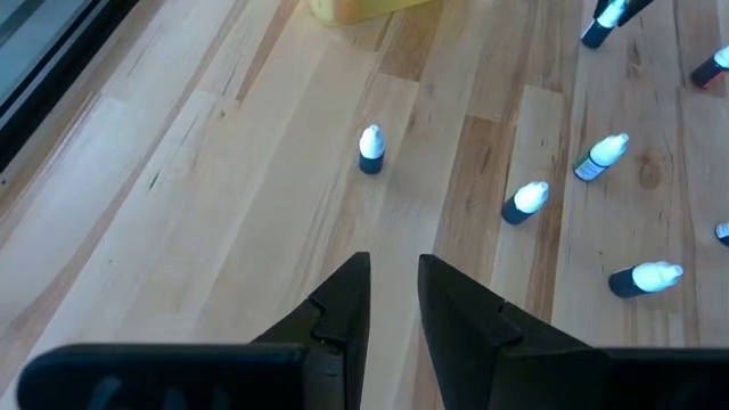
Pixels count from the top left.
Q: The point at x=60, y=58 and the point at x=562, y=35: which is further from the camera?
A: The point at x=562, y=35
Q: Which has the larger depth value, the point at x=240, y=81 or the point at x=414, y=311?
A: The point at x=240, y=81
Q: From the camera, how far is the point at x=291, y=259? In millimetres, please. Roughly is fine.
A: Approx. 258 mm
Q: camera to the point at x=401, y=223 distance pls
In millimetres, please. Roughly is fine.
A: Approx. 272 mm
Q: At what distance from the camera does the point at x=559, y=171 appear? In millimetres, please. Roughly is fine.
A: Approx. 295 mm
